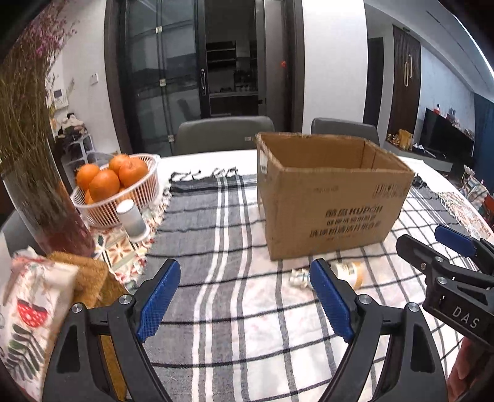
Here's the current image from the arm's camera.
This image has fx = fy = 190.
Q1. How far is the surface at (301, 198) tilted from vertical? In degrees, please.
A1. 1

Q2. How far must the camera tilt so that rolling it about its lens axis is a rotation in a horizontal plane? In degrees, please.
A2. 54

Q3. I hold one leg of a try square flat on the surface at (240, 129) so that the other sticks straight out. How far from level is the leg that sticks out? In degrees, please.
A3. 22

